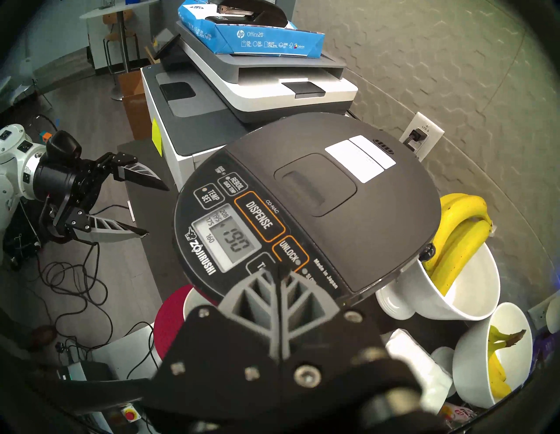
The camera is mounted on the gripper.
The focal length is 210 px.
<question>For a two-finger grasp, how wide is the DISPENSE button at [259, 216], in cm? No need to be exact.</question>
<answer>around 2cm</answer>
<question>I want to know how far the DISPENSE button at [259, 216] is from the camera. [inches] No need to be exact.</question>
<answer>around 6in</answer>
